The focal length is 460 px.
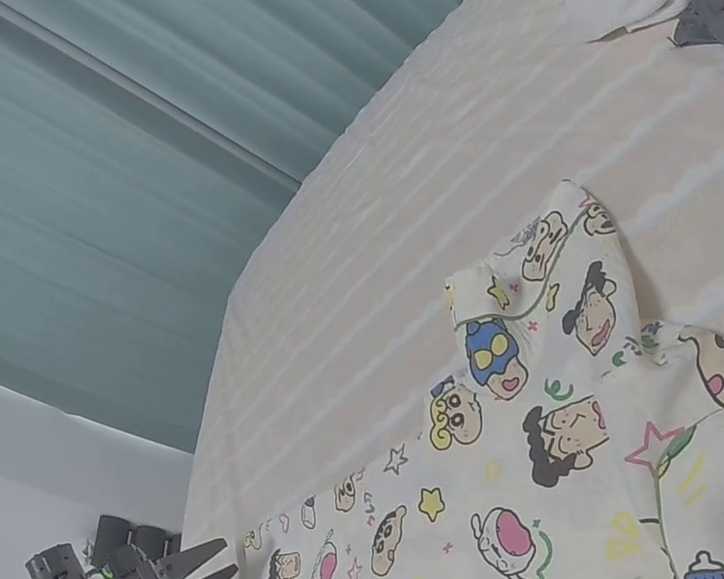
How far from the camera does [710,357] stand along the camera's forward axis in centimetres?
16.6

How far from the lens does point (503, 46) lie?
612 millimetres

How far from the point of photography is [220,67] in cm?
142.0

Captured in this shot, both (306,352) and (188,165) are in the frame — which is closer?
(306,352)

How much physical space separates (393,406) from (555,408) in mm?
179

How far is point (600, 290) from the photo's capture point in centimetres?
24.1

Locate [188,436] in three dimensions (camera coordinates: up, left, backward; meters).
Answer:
(-0.744, 0.962, -2.455)

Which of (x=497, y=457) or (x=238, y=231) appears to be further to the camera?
(x=238, y=231)

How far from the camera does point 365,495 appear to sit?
364 mm

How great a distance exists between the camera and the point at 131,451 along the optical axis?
2.329 metres

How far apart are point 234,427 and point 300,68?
42.89 inches

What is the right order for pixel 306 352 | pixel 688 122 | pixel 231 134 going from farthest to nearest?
1. pixel 231 134
2. pixel 306 352
3. pixel 688 122

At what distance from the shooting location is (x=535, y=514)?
0.698ft

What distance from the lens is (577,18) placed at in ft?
1.295

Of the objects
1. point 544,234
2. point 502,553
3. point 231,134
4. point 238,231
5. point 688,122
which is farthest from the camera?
point 238,231

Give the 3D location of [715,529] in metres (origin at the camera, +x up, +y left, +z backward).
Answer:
(-0.088, -0.126, -0.119)

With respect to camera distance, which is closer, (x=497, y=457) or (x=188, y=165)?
(x=497, y=457)

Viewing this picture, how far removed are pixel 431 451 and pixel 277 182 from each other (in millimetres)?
1458

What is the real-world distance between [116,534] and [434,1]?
8.206 feet

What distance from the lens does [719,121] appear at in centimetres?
22.5

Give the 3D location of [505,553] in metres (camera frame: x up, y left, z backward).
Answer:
(-0.144, -0.071, -0.217)

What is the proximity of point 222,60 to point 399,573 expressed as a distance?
4.937 feet

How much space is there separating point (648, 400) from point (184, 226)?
177.0cm
